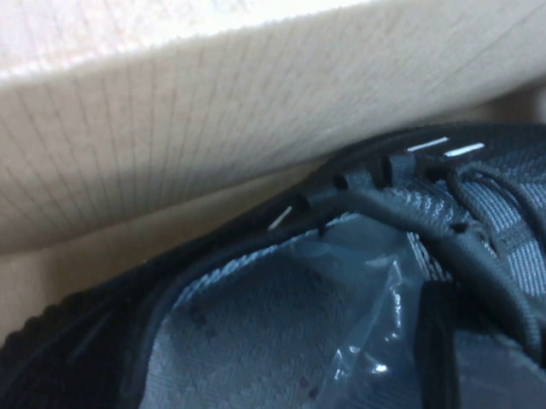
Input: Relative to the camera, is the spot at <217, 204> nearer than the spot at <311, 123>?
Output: No
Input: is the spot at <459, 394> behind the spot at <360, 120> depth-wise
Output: No
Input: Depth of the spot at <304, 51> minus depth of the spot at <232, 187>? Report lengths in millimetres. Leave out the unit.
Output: -112
